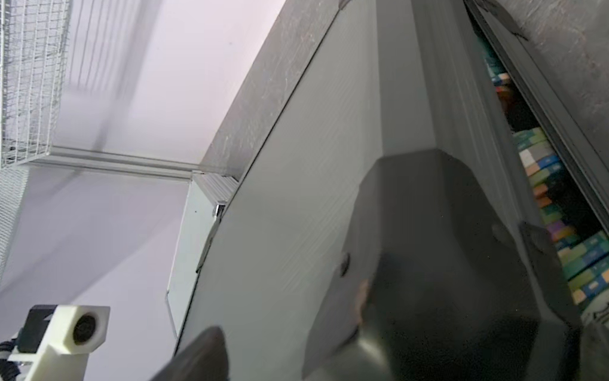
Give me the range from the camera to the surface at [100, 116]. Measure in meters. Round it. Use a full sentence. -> The surface at [100, 116] sits 0.89 meters from the camera.
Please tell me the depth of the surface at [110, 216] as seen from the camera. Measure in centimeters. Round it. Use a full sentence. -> Along the camera's viewing axis, the surface at [110, 216] is 100 centimeters out.
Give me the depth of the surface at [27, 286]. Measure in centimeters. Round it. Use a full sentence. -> The distance from the camera to the surface at [27, 286] is 90 centimeters.
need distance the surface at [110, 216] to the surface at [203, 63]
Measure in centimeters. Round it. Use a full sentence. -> The segment joining the surface at [110, 216] and the surface at [203, 63] has a length of 41 centimeters.
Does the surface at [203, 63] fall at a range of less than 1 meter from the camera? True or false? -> true
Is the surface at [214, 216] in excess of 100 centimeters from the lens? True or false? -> false
